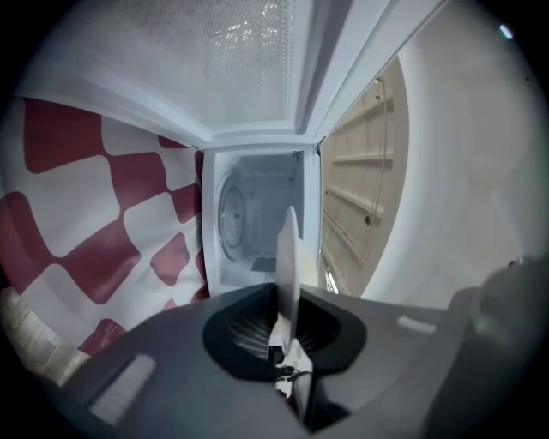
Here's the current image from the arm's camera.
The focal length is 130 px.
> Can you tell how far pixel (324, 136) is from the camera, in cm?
18.5
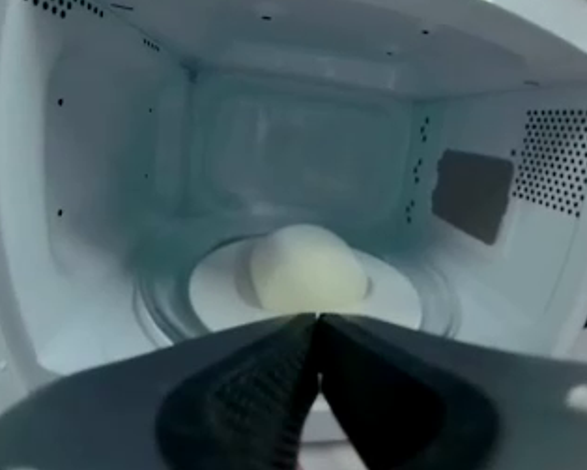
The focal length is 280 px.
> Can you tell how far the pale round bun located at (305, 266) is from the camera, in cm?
17.4
